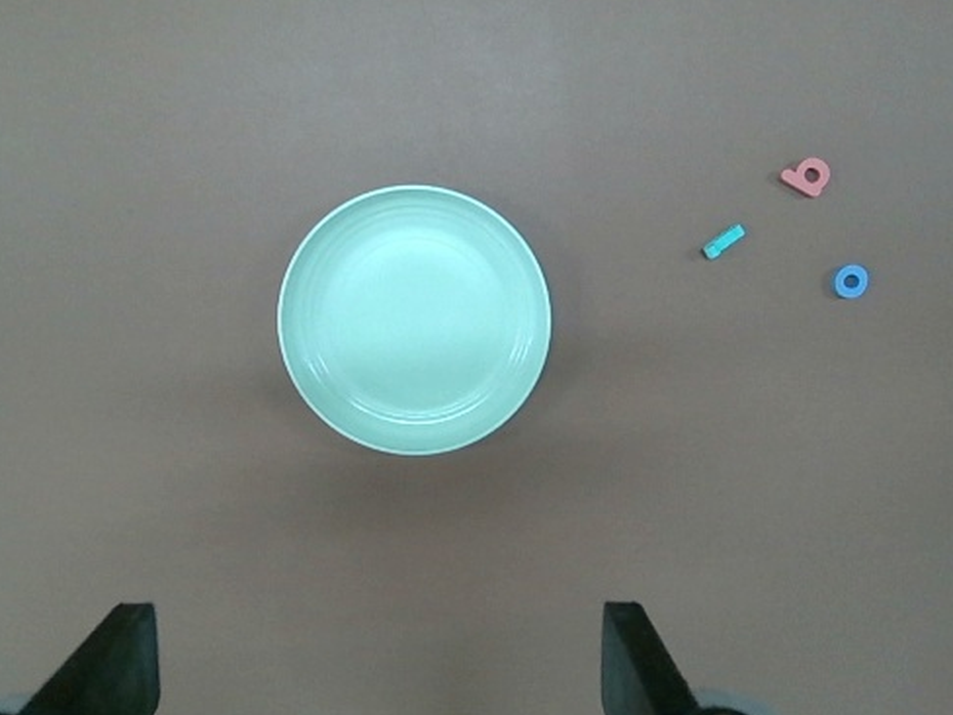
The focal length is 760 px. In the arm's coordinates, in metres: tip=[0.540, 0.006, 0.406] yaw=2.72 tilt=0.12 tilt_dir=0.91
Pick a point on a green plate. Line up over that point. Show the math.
Green plate: pixel (413, 315)
Spot straight below the gripper: (431, 306)
Offset right in the image ~ -0.014 m
Offset up in the image ~ -0.006 m
Image right, in the arm's axes = (cos(yaw), sin(yaw)) = (cos(2.72), sin(2.72)) = (-0.912, 0.409)
Image up, in the arm's axes = (-sin(yaw), cos(yaw)) = (-0.409, -0.912)
Move = offset right * image right + offset up * image up = -0.014 * (-0.912, 0.409) + (-0.006) * (-0.409, -0.912) = (0.015, 0.000) m
New position = tip + move = (0.540, 0.006) + (0.015, 0.000) = (0.555, 0.006) m
Distance to move = sqrt(0.015**2 + 0.000**2) = 0.015 m
Lined up before the move (within 0.02 m)? 0.015 < 0.02, so yes
